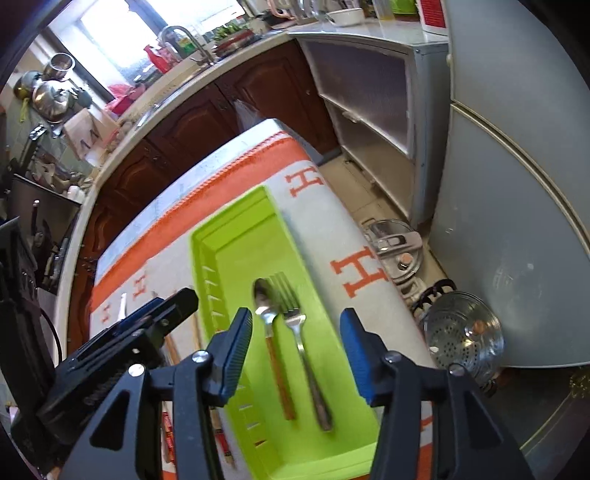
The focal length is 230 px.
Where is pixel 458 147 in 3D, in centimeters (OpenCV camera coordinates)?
(32.7, -21.5, 32.8)

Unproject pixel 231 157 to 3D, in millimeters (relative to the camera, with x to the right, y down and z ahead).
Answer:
(-127, -190, 401)

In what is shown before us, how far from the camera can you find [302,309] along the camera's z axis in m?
0.22

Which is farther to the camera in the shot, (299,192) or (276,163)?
(276,163)

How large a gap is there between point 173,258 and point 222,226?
0.13 m

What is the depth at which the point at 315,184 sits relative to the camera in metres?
0.28

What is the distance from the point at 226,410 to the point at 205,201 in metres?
0.32

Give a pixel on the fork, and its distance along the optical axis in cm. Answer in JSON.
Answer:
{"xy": [301, 340], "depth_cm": 20.4}

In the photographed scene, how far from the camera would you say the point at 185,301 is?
5.69 inches

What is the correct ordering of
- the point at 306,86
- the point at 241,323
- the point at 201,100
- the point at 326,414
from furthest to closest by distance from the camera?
1. the point at 306,86
2. the point at 201,100
3. the point at 326,414
4. the point at 241,323

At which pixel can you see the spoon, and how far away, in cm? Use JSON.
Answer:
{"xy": [271, 329], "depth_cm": 21.6}

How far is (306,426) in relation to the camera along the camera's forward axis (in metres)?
0.17

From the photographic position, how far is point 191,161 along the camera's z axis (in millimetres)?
884

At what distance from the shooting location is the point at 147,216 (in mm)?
452

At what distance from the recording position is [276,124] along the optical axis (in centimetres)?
39.8

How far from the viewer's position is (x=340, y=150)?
1127 mm

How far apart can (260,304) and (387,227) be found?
715mm

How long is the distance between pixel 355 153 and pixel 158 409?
1077mm

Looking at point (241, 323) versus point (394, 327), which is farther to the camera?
point (394, 327)
